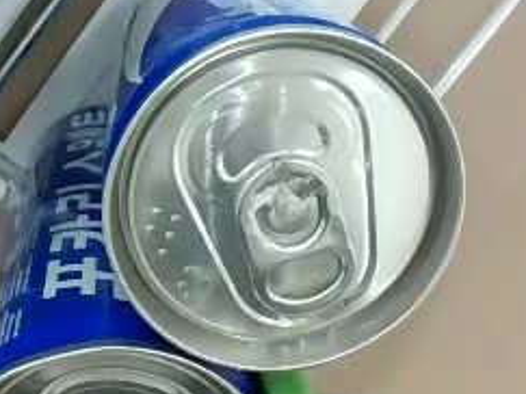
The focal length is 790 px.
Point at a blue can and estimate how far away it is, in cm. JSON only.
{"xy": [284, 213], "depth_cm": 10.4}
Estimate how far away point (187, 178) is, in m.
0.103
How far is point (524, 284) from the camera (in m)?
0.275
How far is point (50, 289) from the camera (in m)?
0.120
